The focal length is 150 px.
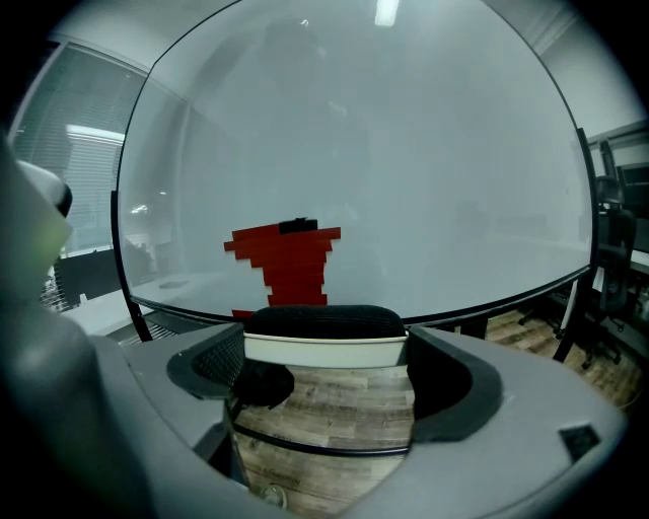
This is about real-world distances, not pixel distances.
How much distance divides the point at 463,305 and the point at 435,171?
12.8cm

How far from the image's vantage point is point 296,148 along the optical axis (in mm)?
118

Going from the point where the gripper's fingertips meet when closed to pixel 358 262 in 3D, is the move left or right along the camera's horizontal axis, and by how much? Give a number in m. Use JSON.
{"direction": "right", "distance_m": 0.035}

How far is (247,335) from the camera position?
0.095 meters

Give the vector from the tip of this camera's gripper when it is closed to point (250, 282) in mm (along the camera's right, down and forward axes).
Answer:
(-68, -27, 38)

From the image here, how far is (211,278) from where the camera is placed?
155 mm

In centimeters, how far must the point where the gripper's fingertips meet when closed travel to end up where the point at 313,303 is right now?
3.3

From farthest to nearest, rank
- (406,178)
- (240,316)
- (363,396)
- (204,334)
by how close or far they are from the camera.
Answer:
1. (363,396)
2. (240,316)
3. (406,178)
4. (204,334)

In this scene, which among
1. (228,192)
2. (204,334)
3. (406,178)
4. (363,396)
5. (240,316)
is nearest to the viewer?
(204,334)

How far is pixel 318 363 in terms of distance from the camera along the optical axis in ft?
0.279

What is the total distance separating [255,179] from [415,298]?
183mm

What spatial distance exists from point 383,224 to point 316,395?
991mm

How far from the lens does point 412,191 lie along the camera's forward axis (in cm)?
11.0

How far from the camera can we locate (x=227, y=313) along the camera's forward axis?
0.158 metres

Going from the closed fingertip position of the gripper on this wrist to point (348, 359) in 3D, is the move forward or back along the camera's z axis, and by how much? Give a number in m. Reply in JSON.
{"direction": "back", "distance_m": 0.022}

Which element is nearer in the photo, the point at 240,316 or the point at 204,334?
the point at 204,334

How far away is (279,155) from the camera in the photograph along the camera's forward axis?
12.1 cm

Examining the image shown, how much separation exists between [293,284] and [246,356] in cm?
7.1

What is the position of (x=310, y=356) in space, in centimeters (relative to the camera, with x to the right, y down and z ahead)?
(-0.9, 6.2, 8.6)

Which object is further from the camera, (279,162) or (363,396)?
(363,396)

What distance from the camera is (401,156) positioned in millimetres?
106

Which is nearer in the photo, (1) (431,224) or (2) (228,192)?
(1) (431,224)

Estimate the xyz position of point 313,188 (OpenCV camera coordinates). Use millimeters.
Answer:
(-10, -58, 122)

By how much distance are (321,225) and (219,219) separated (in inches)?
4.35

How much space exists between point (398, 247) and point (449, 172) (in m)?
0.083

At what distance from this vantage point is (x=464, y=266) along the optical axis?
11.1 centimetres

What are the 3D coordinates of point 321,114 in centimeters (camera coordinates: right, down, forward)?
(-0.3, -12.9, 10.8)
